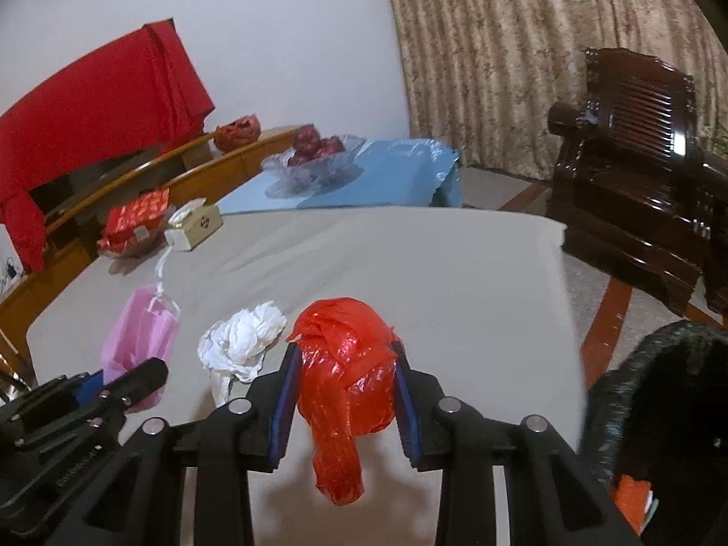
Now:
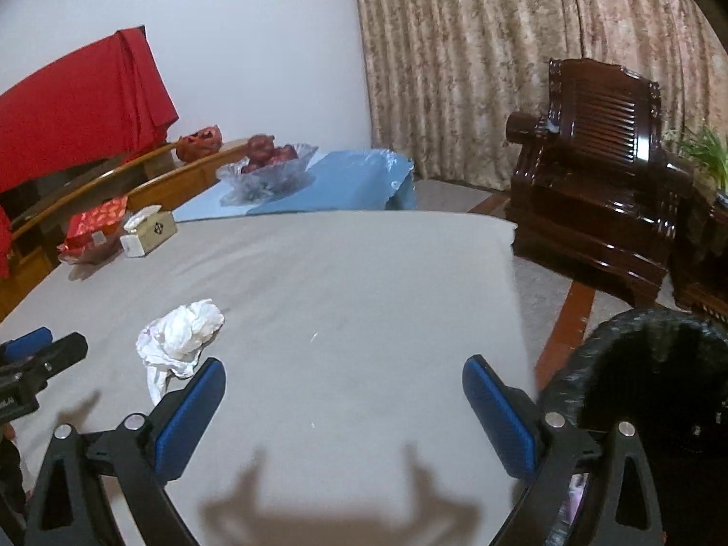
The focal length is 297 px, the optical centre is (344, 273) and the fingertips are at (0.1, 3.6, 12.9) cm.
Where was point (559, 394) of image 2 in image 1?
[609, 406]
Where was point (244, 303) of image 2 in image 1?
[305, 303]
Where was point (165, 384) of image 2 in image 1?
[228, 389]
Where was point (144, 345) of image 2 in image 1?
[205, 351]
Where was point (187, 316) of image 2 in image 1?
[252, 322]
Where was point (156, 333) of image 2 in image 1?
[219, 339]
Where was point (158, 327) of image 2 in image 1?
[221, 333]
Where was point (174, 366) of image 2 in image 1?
[238, 371]
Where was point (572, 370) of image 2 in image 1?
[620, 382]
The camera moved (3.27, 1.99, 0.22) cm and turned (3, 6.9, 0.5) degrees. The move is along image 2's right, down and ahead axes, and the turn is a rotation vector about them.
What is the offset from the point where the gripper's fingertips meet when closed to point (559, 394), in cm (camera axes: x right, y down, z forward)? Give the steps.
In image 1: (609, 406)
Lens distortion: too large to triangulate
Depth ≈ 15.0 cm
Right of the camera ≈ 14.7 cm
Down from the camera ≈ 8.3 cm
From the fingertips = (right, down, depth) - fingertips = (14.7, 8.3, 15.0) - (0.1, 3.6, 12.9) = (14.6, 4.7, 2.1) cm
Between the fingers? no
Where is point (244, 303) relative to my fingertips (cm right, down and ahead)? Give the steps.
In image 1: (305, 303)
Lens distortion: too large to triangulate
Depth ≈ 34.3 cm
Right of the camera ≈ -11.9 cm
Down from the camera ≈ 3.6 cm
From the fingertips = (right, down, depth) - fingertips = (-11.9, 3.6, 34.3) - (0.1, 3.6, 12.9) = (-12.0, 0.0, 21.4) cm
Between the fingers? no
